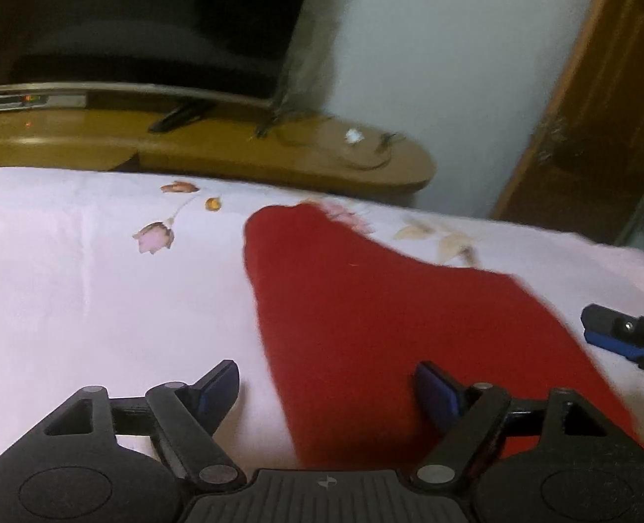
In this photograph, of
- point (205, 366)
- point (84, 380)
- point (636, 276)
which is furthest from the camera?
point (636, 276)

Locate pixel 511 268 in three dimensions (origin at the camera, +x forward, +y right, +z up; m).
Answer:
(0.402, 0.224, -0.007)

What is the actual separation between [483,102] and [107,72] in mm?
1135

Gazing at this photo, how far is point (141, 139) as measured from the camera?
0.577 meters

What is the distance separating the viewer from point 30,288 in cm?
17.9

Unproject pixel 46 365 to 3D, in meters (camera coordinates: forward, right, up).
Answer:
(0.149, -0.144, -0.052)

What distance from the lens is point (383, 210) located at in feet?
1.338

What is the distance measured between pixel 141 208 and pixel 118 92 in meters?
0.552

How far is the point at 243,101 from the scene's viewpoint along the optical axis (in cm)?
70.9

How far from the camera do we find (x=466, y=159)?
1266 mm

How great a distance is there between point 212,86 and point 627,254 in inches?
39.26

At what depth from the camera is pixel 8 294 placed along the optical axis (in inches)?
6.60

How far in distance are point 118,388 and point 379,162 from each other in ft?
2.470

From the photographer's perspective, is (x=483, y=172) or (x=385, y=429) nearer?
(x=385, y=429)

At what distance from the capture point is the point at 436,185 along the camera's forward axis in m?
1.310

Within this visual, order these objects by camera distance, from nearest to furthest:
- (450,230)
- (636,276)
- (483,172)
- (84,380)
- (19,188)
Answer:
(84,380)
(19,188)
(450,230)
(636,276)
(483,172)

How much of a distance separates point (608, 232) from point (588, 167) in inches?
21.84

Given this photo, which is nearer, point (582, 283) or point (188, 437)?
point (188, 437)

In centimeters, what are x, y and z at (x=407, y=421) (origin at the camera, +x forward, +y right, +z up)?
(13.5, 3.4, -6.3)

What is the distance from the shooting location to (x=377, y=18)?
0.879 m

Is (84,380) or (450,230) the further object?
(450,230)

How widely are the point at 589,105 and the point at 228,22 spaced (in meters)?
1.268

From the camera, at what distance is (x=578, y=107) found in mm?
1038
